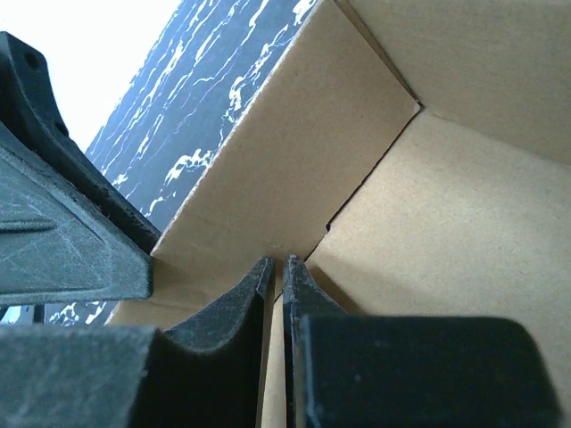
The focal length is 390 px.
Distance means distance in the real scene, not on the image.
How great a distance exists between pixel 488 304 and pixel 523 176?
0.127ft

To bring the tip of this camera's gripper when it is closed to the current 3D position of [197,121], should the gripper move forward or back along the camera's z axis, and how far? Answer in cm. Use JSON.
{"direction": "forward", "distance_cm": 13.9}

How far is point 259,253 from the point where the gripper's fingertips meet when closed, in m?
0.008

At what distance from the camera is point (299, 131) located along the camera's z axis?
12.7 centimetres

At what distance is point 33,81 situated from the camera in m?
0.155

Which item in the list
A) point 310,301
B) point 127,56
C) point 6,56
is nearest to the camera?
point 310,301

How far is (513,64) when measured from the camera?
0.082m

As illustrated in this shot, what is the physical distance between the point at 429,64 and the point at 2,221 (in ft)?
0.442

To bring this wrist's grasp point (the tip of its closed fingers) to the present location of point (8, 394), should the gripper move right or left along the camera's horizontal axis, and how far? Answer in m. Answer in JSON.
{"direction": "left", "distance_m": 0.018}

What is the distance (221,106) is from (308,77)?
0.164 m

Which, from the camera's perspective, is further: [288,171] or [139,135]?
[139,135]

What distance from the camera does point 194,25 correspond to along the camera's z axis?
37.8 cm

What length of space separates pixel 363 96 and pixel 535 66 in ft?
0.194

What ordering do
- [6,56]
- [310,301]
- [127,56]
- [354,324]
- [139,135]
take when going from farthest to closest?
1. [127,56]
2. [139,135]
3. [6,56]
4. [310,301]
5. [354,324]

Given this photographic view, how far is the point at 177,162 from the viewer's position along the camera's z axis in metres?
0.287

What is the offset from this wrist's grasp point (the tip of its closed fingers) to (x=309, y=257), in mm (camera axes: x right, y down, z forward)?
(13, -1, 12)

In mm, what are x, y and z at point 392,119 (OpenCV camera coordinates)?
(39, -35, 141)

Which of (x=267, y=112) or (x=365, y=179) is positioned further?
(x=365, y=179)

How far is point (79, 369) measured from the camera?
0.103ft

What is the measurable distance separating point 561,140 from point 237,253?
105 mm

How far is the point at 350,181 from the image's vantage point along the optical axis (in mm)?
149

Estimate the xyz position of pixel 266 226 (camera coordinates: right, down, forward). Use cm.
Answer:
(-0.7, 0.5, 14.2)

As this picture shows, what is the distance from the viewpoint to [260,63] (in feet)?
0.837

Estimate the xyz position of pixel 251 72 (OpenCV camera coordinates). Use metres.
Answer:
(-0.023, -0.094, 0.258)

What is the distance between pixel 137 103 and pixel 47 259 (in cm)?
33.4

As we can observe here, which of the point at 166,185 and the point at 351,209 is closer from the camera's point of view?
the point at 351,209

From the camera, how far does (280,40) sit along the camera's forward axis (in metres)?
0.248
